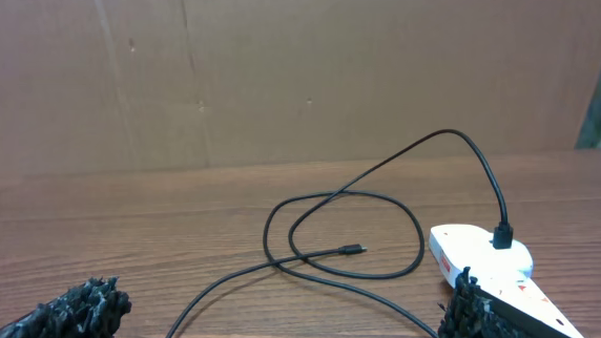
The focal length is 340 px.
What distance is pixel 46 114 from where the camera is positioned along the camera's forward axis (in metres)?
0.605

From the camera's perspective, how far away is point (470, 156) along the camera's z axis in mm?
626

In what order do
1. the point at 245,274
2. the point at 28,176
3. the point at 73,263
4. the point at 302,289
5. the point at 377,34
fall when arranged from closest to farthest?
the point at 302,289, the point at 245,274, the point at 73,263, the point at 377,34, the point at 28,176

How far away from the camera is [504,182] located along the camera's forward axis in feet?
1.760

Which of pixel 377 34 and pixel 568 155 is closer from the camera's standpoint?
pixel 377 34

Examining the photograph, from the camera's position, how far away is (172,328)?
0.302 metres

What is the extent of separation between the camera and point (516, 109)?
24.11 inches

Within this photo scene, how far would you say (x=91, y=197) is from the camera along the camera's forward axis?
556mm

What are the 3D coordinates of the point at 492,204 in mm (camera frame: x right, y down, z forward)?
(262, 48, 477)

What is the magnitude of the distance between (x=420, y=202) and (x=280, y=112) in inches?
10.98

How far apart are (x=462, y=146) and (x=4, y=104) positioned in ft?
2.767

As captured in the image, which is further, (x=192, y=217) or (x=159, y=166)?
(x=159, y=166)

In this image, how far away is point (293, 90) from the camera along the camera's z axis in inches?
23.28

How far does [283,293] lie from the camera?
341 mm

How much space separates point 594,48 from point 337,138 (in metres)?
0.436

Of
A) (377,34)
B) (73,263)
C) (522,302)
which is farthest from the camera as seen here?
(377,34)

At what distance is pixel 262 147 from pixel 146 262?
30.3cm

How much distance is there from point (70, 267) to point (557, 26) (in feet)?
2.576

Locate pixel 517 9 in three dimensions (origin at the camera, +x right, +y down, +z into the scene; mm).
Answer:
(340, -250, 550)

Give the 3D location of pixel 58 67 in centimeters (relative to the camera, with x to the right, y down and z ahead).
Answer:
(-42.2, -17.7, 57.2)

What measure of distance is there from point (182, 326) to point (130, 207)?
0.905 ft

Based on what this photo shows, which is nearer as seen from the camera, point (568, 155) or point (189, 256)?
point (189, 256)

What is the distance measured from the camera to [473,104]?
1.993 feet
